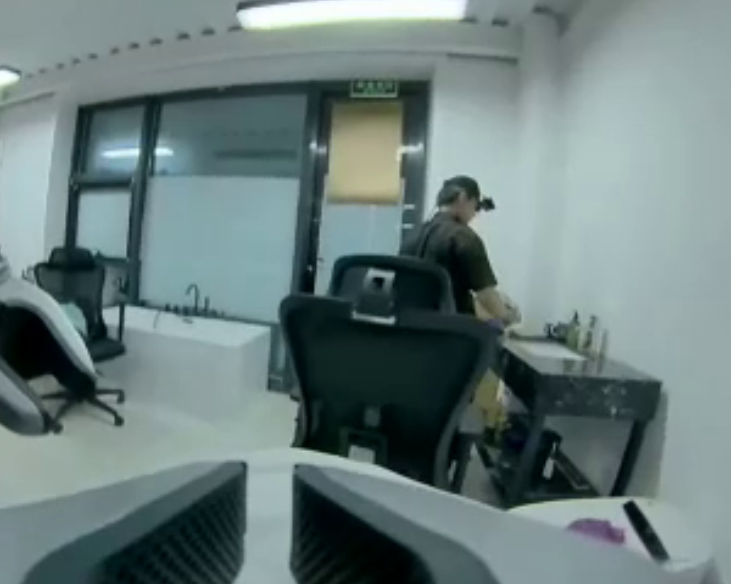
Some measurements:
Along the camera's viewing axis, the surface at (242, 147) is 9.6 feet out.
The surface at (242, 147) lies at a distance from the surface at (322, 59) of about 3.3 feet.
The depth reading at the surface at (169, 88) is 9.1 feet.
